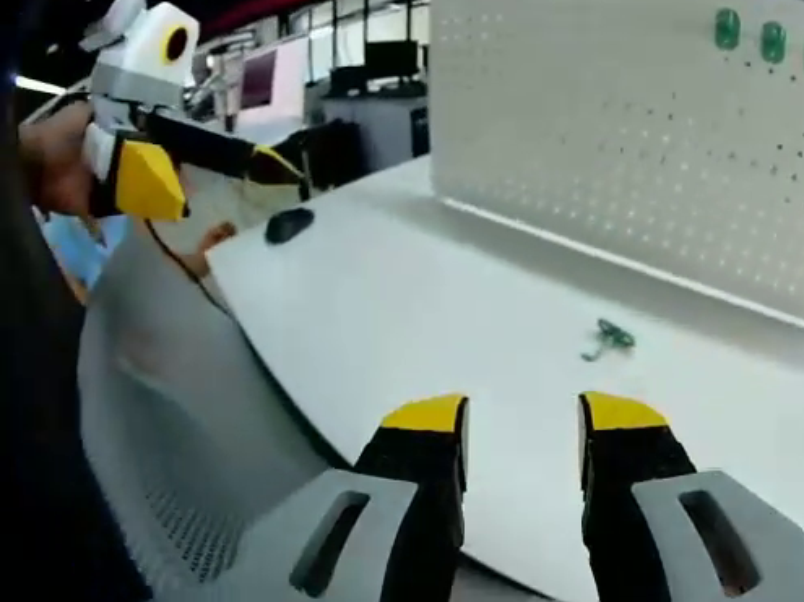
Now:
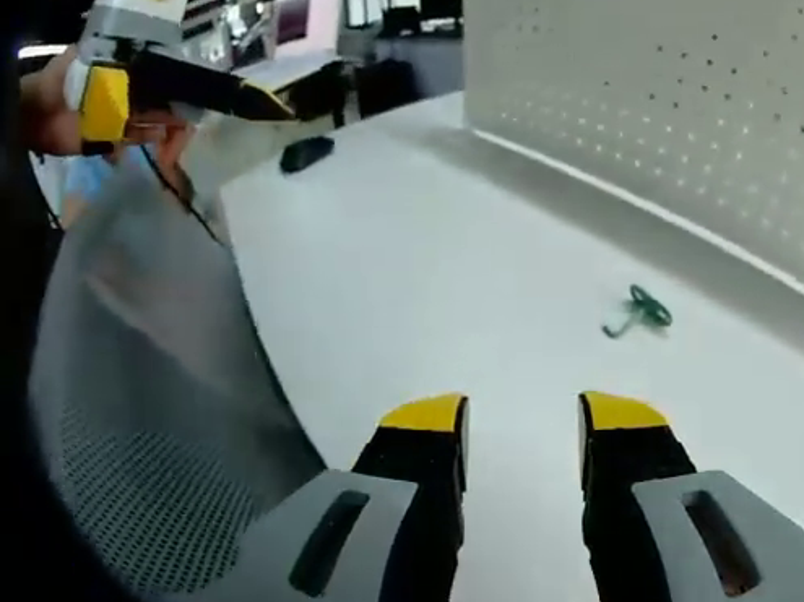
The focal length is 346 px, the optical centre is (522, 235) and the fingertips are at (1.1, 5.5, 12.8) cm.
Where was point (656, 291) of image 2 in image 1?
[620, 322]
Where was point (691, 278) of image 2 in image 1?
[649, 309]
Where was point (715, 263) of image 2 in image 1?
[666, 294]
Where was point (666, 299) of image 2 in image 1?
[629, 326]
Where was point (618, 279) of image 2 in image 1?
[585, 316]
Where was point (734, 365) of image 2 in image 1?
[693, 371]
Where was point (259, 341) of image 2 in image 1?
[283, 393]
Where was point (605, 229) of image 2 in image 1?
[568, 277]
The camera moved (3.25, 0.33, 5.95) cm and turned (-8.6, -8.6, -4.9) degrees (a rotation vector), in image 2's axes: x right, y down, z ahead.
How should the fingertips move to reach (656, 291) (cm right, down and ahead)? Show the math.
In image 1: (620, 322)
Lens distortion: too large to triangulate
Depth ~ 27.6 cm
Right of the camera ~ 11.4 cm
Down from the camera ~ 4.8 cm
Offset = (right, down, depth) - fingertips = (11.4, 4.8, 27.6) - (1.1, 5.5, 12.8) = (10.3, -0.7, 14.8) cm
Between the fingers? no
